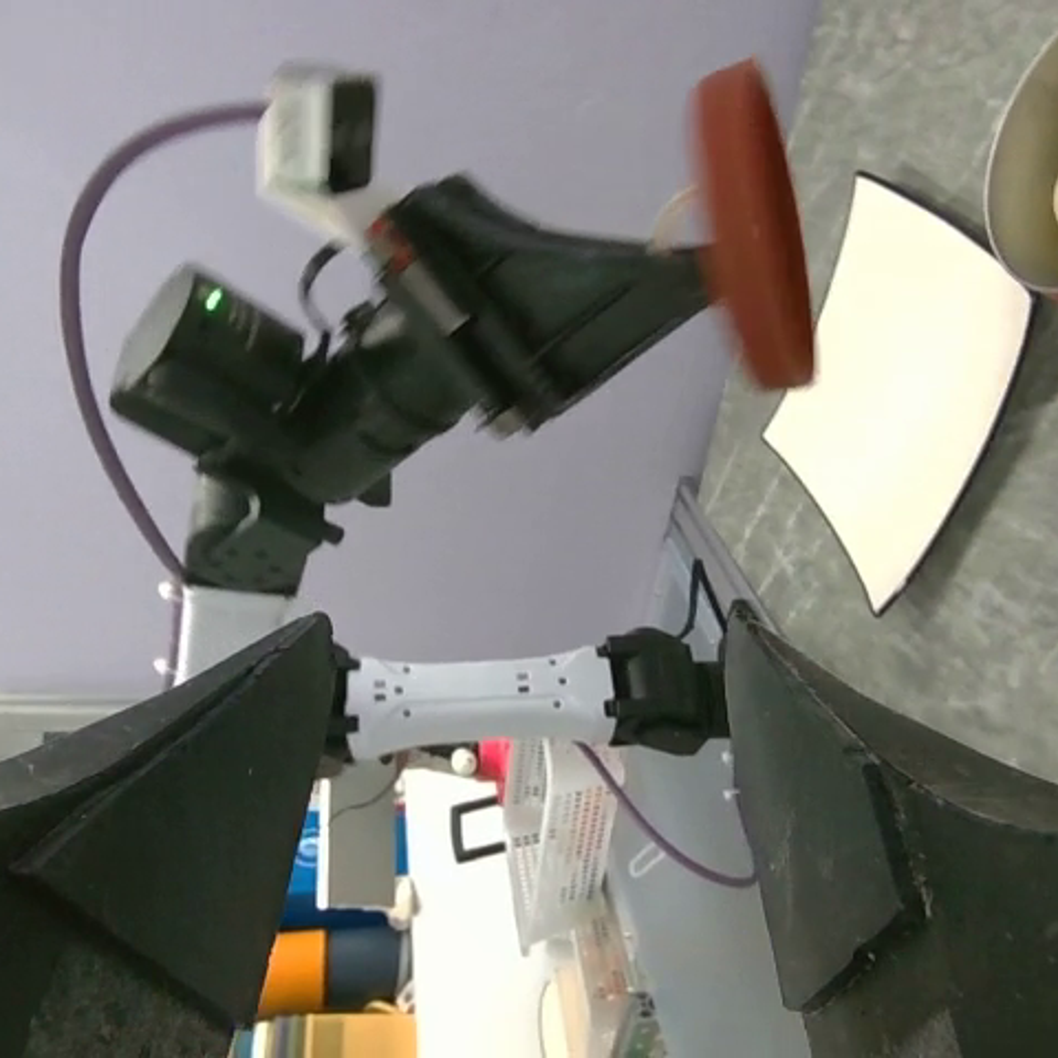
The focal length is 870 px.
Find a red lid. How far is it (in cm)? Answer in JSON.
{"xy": [752, 263], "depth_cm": 26.0}
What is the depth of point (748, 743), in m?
0.127
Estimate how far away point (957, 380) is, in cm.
48.6
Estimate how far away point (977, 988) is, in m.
0.062
